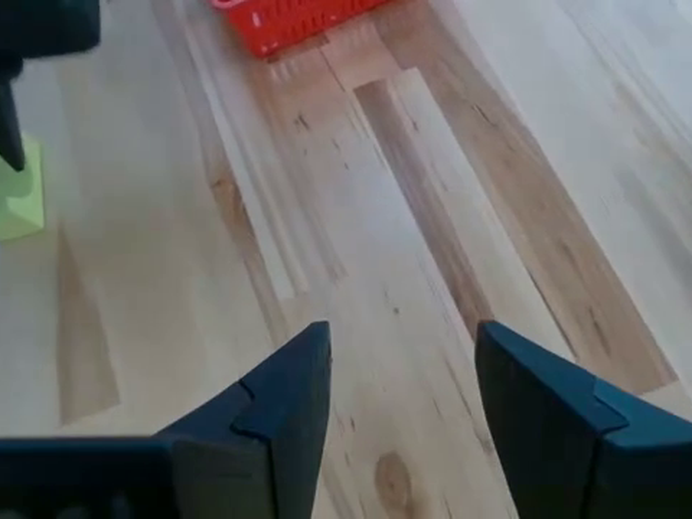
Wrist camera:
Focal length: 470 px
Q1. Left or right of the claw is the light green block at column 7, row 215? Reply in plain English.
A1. To bring the tool in line with the light green block at column 7, row 215, nudge it left.

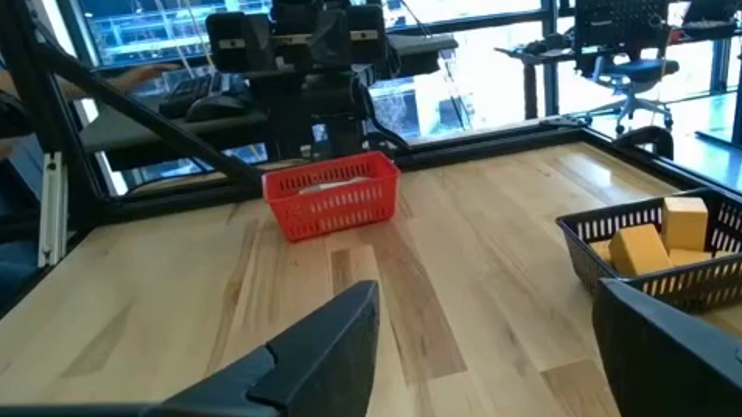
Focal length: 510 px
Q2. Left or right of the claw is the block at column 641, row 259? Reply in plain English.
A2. To bring the tool in line with the block at column 641, row 259, nudge it right.

